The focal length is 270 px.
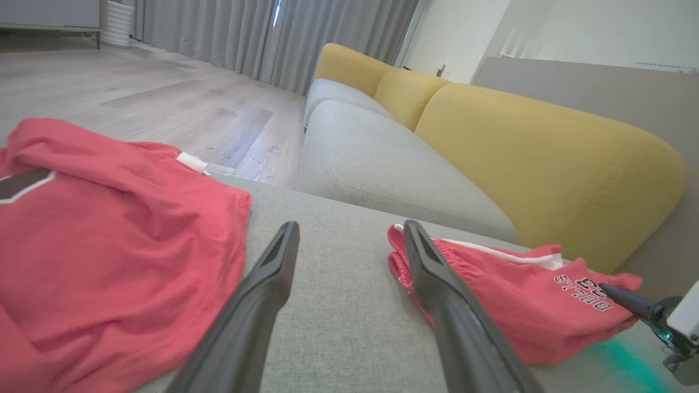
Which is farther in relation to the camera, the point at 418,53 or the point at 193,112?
the point at 418,53

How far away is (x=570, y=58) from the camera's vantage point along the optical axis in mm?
1373

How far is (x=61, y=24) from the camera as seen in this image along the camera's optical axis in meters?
1.61

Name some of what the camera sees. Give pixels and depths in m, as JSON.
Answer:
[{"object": "shorts", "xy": [519, 305], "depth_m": 0.224}]

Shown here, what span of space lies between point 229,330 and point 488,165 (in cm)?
103.0

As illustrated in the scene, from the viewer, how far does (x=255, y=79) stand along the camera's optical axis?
124.10 inches

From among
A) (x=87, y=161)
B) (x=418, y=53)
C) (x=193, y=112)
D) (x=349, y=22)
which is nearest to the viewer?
(x=87, y=161)

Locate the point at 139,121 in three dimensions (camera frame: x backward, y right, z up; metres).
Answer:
(-1.216, -0.982, 0.409)

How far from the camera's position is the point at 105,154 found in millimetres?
188

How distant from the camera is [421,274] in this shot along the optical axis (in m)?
0.08

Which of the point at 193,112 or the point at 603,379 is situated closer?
the point at 603,379

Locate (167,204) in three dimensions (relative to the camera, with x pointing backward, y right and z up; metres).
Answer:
(-0.176, -0.122, 0.002)

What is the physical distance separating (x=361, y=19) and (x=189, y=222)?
3.65 m

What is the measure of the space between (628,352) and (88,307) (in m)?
0.50

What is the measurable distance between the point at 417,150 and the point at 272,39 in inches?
116.99

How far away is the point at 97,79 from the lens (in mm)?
1473

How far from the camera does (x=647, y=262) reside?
2.239 feet

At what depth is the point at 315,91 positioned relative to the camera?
186.7cm
